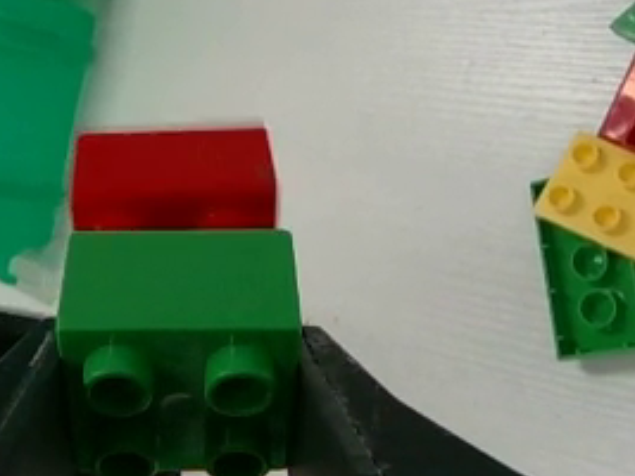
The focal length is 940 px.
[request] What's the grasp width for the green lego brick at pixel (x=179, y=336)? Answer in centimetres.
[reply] 3.1 cm.
